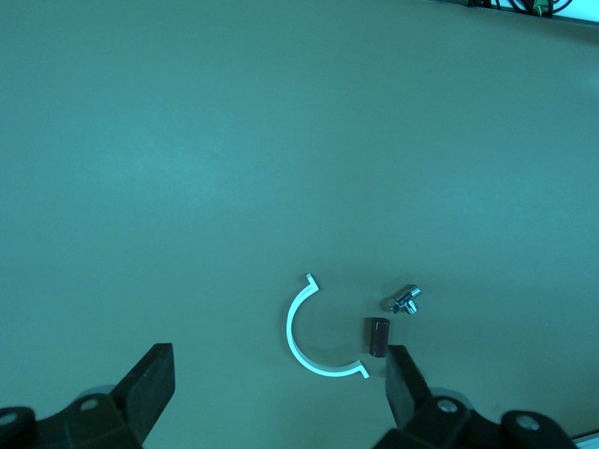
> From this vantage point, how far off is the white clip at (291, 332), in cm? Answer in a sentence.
It's 60.9 cm away.
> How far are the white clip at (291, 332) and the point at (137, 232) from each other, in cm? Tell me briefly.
About 30.9 cm apart.
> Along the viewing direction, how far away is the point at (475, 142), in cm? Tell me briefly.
Depth: 61.8 cm.
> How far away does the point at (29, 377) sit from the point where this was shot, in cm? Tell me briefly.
Around 61.4 cm.
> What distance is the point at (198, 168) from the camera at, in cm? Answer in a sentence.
I'd estimate 60.6 cm.
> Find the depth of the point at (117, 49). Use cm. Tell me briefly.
59.3 cm or so.
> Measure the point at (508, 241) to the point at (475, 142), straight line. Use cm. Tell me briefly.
Around 18.1 cm.
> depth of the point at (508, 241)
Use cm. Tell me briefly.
Depth: 62.7 cm.
